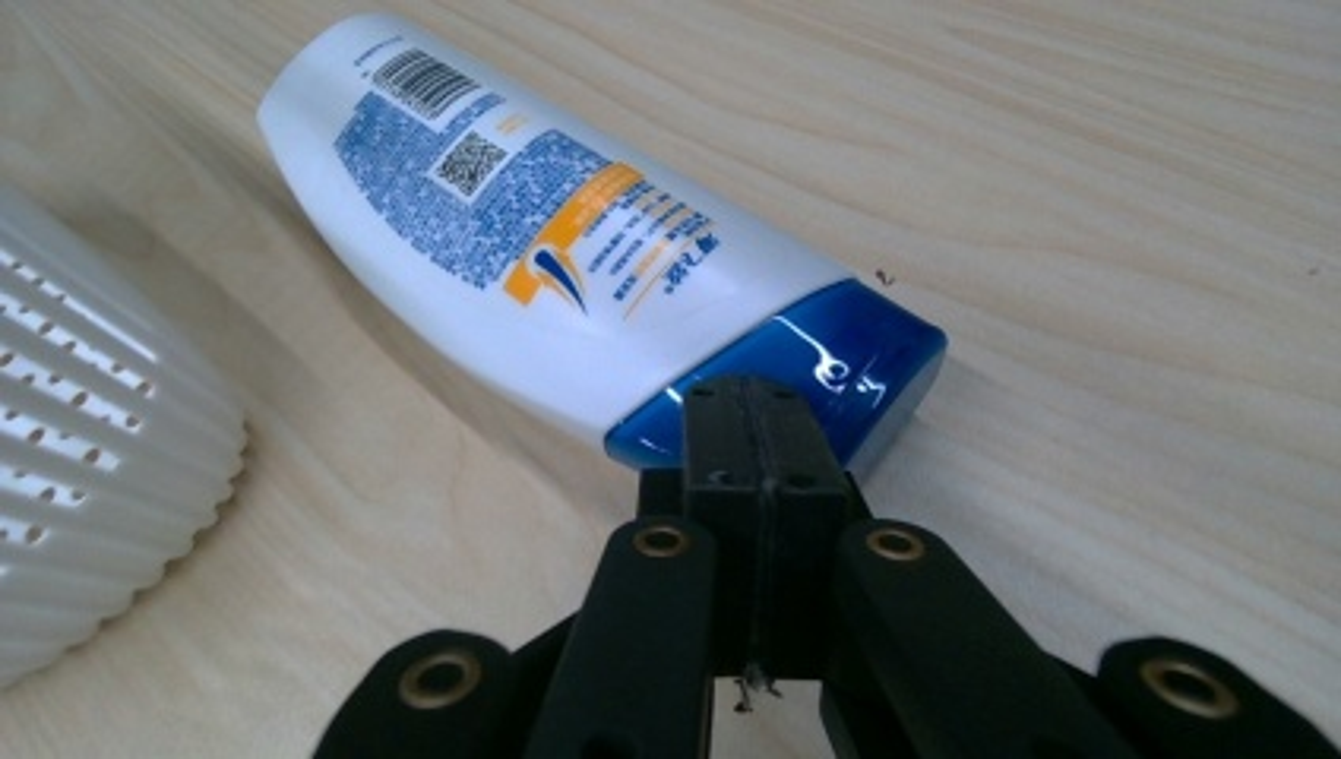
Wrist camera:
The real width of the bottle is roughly 55 mm.
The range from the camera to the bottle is 128 mm.
